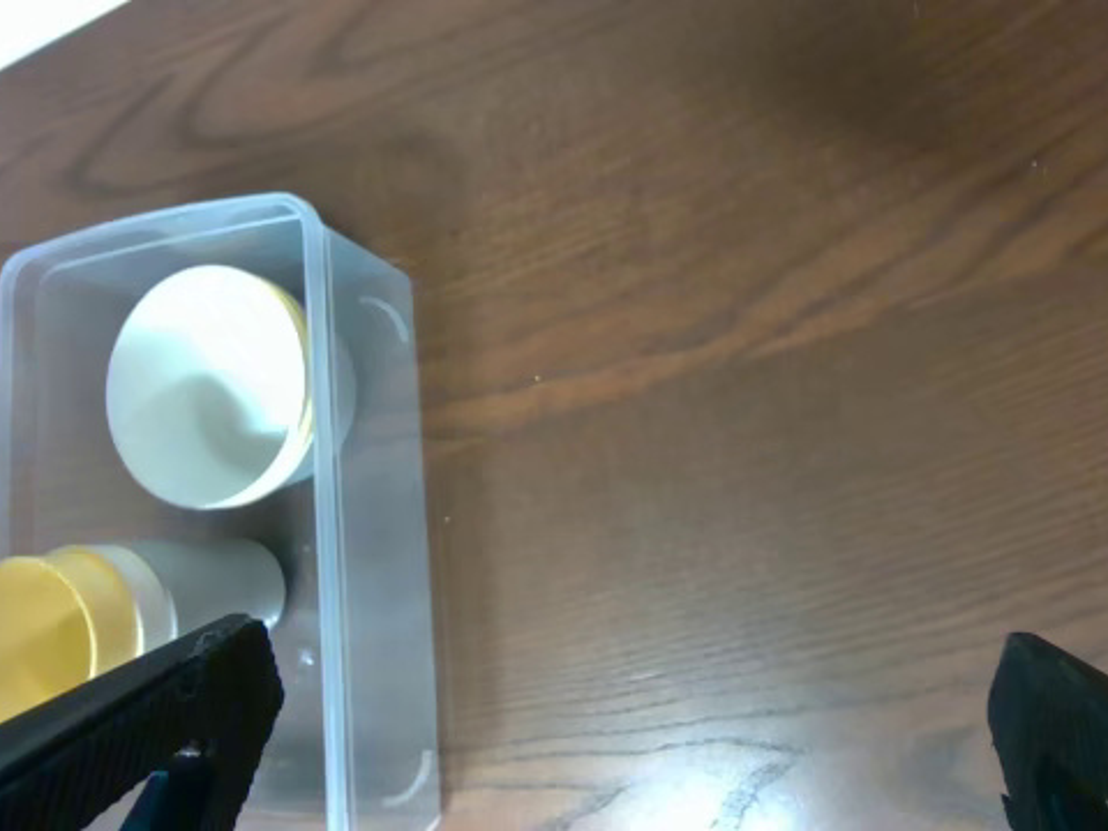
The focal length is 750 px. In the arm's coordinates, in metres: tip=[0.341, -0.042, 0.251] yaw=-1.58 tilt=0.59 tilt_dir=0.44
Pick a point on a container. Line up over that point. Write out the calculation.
Container: pixel (349, 772)
Going straight down, the gripper lands at: (784, 542)
Error right in the picture ≈ -0.162 m
Error up in the picture ≈ -0.088 m
Picture right, in the arm's axes = (cos(yaw), sin(yaw)) = (cos(-1.58), sin(-1.58)) = (-0.009, -1.000)
Picture up, in the arm's axes = (-sin(yaw), cos(yaw)) = (1.000, -0.009)
Move = error right × picture right + error up × picture up = -0.162 × (-0.009, -1.000) + (-0.088) × (1.000, -0.009) = (-0.087, 0.163) m
Target = tip + move = (0.341, -0.042) + (-0.087, 0.163) = (0.254, 0.121) m
Length of the move = √((-0.087)² + 0.163²) = 0.185 m
Lined up before the move (within 0.02 m)? 0.185 ≥ 0.02, so no
